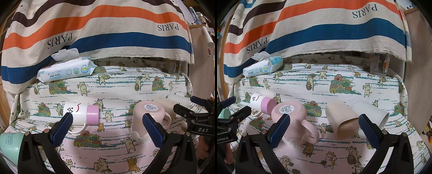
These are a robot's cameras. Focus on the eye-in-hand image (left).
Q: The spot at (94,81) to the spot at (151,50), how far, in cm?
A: Roughly 28.7 cm
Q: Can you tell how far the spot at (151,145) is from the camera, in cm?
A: Roughly 15.5 cm
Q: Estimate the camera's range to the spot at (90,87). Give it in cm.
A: Roughly 27.2 cm
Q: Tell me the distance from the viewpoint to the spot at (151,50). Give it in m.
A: Roughly 0.305 m
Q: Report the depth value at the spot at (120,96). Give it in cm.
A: Roughly 29.5 cm
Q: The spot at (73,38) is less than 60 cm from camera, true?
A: Yes
